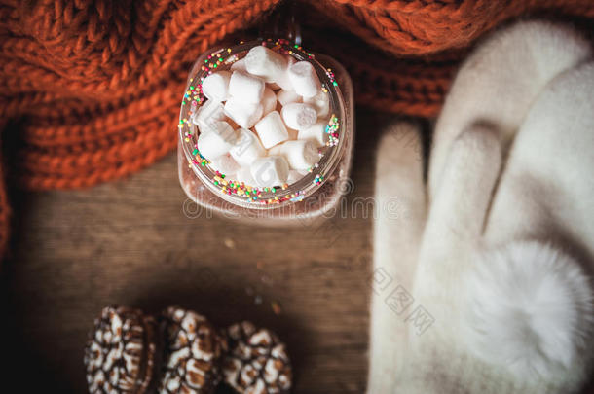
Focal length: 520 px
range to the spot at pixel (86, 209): 31 centimetres
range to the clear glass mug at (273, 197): 22 centimetres
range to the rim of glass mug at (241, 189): 22 centimetres
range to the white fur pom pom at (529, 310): 26 centimetres
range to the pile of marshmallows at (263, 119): 22 centimetres
